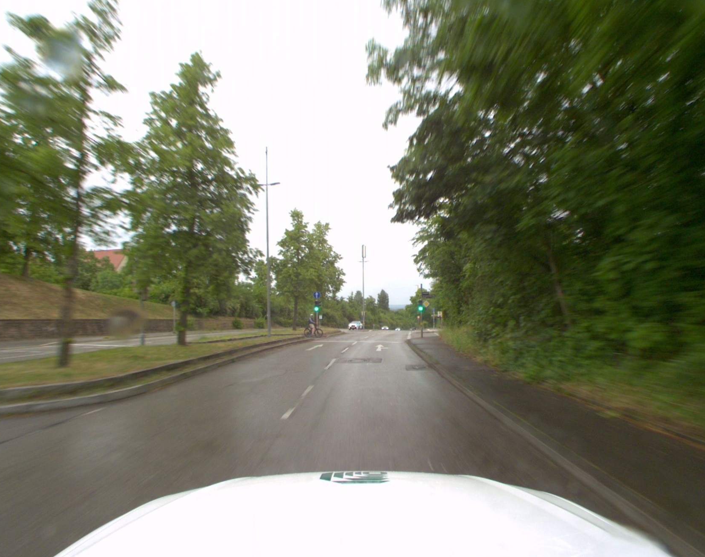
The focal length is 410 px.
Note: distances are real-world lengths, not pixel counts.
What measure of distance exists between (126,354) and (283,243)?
79.6ft

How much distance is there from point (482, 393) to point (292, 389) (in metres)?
3.81

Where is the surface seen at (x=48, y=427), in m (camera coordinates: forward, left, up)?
(5.42, 4.16, -2.01)

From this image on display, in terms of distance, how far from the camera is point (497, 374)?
9.19 meters

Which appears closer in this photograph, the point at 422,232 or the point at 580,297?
the point at 580,297

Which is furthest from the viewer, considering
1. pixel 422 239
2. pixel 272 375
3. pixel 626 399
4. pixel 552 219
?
pixel 422 239

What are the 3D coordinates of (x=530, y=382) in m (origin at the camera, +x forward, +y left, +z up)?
(7.66, -3.36, -1.94)

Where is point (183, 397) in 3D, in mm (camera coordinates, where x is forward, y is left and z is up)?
(7513, 3176, -2218)

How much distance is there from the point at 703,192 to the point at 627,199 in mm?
1009

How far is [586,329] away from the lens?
791cm

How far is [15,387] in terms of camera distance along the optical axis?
6673mm

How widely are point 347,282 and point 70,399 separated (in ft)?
121

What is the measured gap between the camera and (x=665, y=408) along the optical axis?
4828 mm

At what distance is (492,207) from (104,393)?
8325mm

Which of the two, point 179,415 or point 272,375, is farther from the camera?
point 272,375

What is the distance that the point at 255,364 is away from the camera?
13.1 meters

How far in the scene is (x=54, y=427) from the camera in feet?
17.3

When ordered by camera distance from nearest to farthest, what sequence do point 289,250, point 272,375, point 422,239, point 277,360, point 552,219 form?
point 552,219, point 272,375, point 277,360, point 422,239, point 289,250

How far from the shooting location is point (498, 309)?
1403 cm

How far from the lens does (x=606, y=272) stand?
7018mm

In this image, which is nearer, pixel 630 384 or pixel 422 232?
pixel 630 384

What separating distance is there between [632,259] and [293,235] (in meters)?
31.3

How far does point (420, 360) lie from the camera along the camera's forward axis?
13650mm
